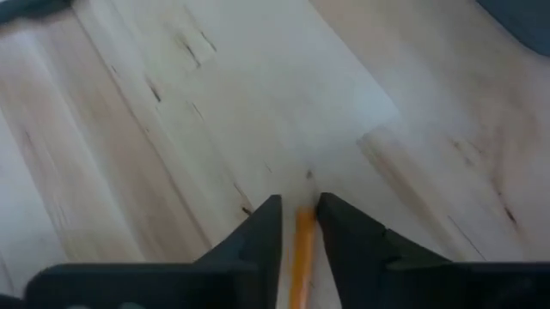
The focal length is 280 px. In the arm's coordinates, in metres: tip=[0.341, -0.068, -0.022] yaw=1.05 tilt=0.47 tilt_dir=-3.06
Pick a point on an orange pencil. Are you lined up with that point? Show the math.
Orange pencil: at (304, 236)
Spot straight below the gripper: (302, 202)
Offset right in the image ~ 0.003 m
Offset up in the image ~ -0.011 m
Image right, in the arm's axes = (cos(yaw), sin(yaw)) = (cos(1.05), sin(1.05)) = (0.498, 0.867)
Image up, in the arm's axes = (-sin(yaw), cos(yaw)) = (-0.867, 0.498)
Move = offset right * image right + offset up * image up = 0.003 * (0.498, 0.867) + (-0.011) * (-0.867, 0.498) = (0.011, -0.003) m
Target = tip + move = (0.341, -0.068) + (0.011, -0.003) = (0.352, -0.071) m
Length of the move = sqrt(0.011**2 + (-0.003)**2) = 0.011 m
Lined up (within 0.02 m)? 0.011 < 0.02, so yes
